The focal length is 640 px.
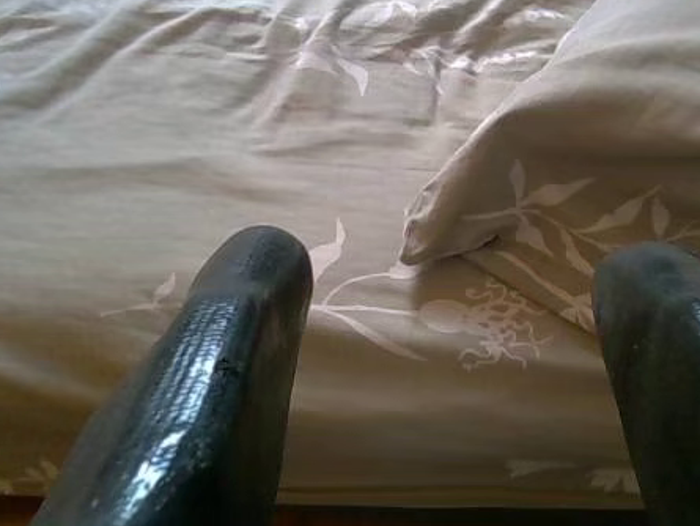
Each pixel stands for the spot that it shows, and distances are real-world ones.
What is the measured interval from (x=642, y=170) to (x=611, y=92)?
48mm

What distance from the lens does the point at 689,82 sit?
29.6 cm

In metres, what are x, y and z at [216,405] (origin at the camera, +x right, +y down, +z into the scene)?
(-0.013, 0.014, 0.062)

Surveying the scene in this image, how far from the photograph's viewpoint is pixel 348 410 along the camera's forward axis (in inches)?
14.68

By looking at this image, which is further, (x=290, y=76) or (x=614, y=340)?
(x=290, y=76)

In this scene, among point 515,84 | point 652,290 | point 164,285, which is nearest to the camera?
point 652,290

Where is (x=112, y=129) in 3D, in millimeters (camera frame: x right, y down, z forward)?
(-163, -92, 447)

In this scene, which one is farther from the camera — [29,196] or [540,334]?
[29,196]

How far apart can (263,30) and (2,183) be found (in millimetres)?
210

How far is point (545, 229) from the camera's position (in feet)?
1.190

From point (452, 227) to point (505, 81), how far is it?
153 millimetres

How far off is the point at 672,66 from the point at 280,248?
286 mm

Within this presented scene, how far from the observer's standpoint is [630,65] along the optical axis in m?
0.305

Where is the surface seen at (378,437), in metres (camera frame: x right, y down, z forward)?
(0.017, 0.104, 0.383)

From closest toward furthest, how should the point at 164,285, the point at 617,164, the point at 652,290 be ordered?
the point at 652,290 → the point at 617,164 → the point at 164,285

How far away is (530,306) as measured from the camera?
35.9 cm

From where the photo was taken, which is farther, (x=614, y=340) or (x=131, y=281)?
(x=131, y=281)

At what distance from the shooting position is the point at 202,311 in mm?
74

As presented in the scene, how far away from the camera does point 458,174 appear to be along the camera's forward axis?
34.7 cm

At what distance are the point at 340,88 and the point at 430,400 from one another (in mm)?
227

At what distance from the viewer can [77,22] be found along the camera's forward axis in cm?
50.0

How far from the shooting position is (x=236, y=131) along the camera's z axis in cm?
43.8

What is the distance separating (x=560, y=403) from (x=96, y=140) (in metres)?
0.346
